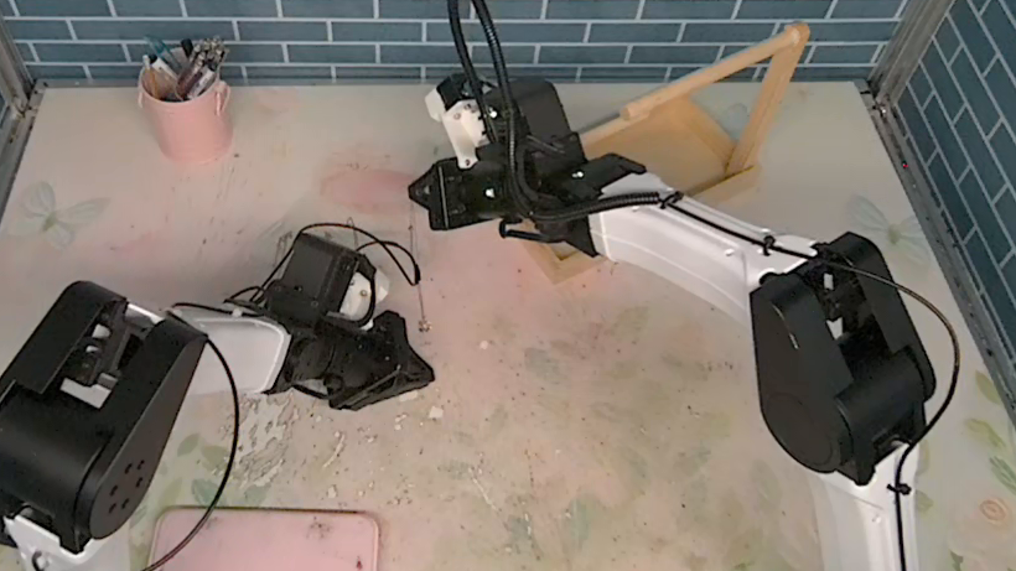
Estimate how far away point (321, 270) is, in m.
0.805
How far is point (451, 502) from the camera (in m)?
0.881
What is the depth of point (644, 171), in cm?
73.2
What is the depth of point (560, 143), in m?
0.785
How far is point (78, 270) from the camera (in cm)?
105.9
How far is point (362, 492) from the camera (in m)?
0.884
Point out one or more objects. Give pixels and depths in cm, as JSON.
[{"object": "pens in cup", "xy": [191, 67], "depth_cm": 102.0}]
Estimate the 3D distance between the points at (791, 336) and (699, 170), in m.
0.623
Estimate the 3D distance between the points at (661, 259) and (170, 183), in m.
0.672
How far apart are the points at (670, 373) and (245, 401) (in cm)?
45.0
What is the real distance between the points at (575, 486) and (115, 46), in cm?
80.7
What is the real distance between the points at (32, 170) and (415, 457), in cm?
61.1
